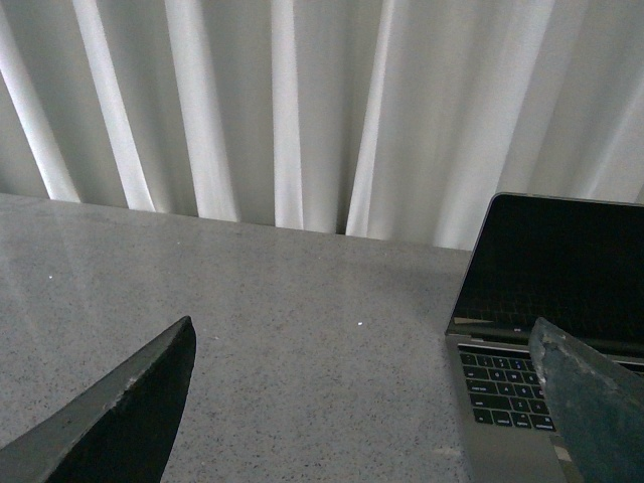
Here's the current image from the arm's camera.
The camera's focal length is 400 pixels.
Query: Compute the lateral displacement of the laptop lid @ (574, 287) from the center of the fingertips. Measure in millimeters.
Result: 263 millimeters right.
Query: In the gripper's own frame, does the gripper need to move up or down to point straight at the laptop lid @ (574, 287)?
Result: Down.
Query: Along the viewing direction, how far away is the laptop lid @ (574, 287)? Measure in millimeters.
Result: Approximately 428 millimeters.
